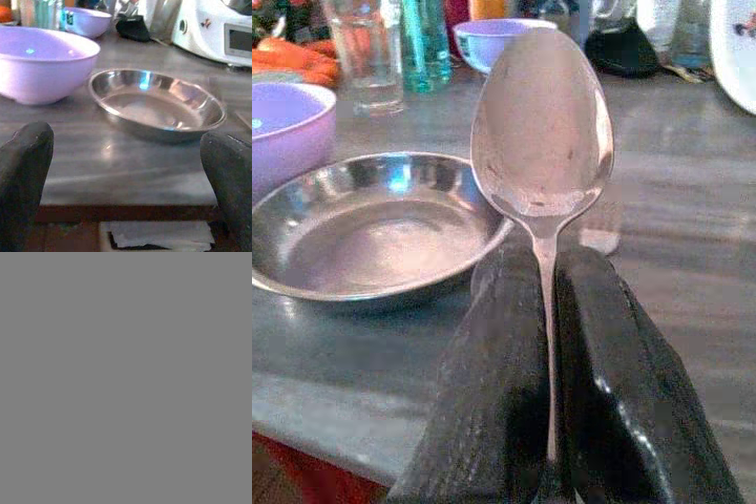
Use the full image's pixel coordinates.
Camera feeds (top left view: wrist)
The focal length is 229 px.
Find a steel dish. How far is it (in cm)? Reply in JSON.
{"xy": [158, 102], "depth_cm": 29.4}
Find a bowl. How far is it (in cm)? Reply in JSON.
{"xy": [28, 61], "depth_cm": 18.5}
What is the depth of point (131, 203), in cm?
16.2
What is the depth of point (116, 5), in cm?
67.7
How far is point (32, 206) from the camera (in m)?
0.08
